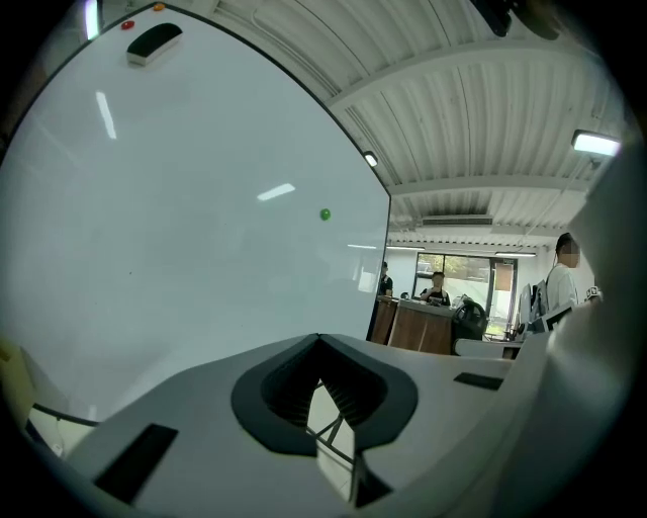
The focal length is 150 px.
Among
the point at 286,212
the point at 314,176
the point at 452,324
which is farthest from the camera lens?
the point at 452,324

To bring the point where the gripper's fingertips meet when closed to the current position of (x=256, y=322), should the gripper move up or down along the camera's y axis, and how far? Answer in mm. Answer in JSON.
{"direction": "down", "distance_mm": 78}

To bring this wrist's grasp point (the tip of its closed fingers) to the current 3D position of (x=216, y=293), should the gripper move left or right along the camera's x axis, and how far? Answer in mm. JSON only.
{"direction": "left", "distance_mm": 185}

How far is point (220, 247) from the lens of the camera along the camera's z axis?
0.223 meters

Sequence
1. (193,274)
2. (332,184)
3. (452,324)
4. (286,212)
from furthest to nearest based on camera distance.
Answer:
(452,324) → (332,184) → (286,212) → (193,274)

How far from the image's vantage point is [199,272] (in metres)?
0.201

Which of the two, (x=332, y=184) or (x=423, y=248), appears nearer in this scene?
(x=332, y=184)

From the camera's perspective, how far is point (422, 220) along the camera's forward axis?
10.000ft

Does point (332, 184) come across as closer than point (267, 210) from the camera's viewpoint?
No

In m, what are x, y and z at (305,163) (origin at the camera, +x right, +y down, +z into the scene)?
(-0.041, -0.230, 0.338)

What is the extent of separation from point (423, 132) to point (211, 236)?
2189 mm

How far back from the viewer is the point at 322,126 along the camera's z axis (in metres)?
0.368

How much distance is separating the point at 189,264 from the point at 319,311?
33.5 cm

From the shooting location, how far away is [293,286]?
13.58 inches

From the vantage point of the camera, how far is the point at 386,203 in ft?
2.474

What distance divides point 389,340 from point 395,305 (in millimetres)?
472

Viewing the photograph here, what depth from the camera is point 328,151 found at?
1.288 ft

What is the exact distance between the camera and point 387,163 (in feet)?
6.315

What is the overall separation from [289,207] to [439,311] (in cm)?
193.4

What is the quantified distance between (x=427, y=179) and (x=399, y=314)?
2101 mm

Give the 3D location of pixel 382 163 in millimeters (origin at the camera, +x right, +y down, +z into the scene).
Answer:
(881, -1383, 1950)

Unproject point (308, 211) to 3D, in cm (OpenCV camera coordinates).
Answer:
(-3.3, -11.0, 36.1)

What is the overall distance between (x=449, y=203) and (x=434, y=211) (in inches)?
17.94

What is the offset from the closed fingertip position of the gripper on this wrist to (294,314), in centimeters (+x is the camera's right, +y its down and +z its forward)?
(-7.6, 8.5, 24.4)

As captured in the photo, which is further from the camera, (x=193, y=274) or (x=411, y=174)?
(x=411, y=174)

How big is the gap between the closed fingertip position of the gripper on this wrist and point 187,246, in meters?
0.234

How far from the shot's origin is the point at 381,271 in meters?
0.757
